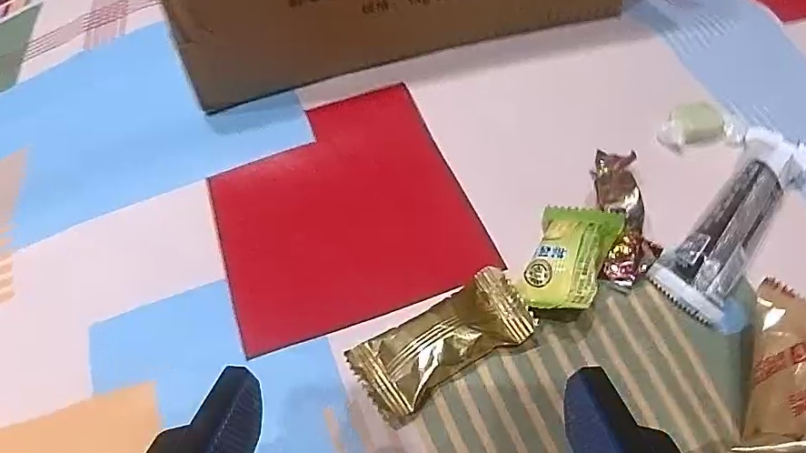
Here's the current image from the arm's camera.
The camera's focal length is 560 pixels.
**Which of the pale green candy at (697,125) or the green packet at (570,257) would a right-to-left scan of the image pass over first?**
the pale green candy

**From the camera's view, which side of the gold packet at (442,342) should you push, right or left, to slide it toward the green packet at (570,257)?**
left

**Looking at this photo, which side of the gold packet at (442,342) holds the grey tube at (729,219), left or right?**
right

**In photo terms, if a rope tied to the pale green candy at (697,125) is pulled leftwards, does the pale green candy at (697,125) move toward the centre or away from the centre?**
toward the centre

